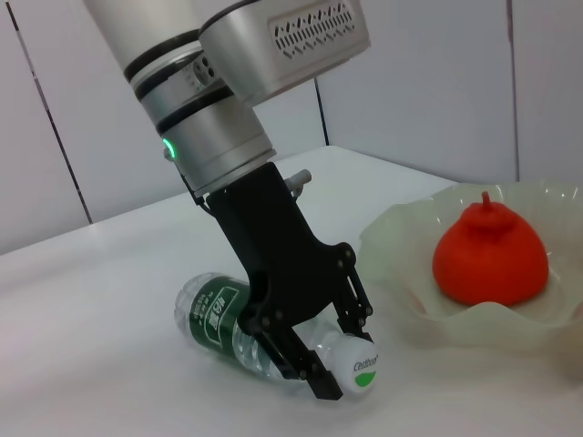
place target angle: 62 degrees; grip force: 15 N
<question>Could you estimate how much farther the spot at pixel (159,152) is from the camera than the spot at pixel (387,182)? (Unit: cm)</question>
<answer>About 13.6 centimetres</answer>
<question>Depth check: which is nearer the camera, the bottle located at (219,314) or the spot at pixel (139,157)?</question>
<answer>The bottle located at (219,314)</answer>
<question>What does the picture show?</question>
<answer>A silver robot arm with a black gripper reaches down to a bottle lying on a white table, next to a pale bowl with a red object in it.</answer>
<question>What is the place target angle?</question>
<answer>The place target angle is 62 degrees.</answer>
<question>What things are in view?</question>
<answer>Robot arm with a black gripper, plastic bottle, pale bowl, red pear-shaped object</answer>
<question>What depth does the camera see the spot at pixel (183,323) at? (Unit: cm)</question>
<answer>About 44.1 centimetres</answer>
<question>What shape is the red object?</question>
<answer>It is rounded like a pear, with a small nub on top.</answer>
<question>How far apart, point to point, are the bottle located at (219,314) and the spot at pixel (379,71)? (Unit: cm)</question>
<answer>About 48.8 centimetres</answer>
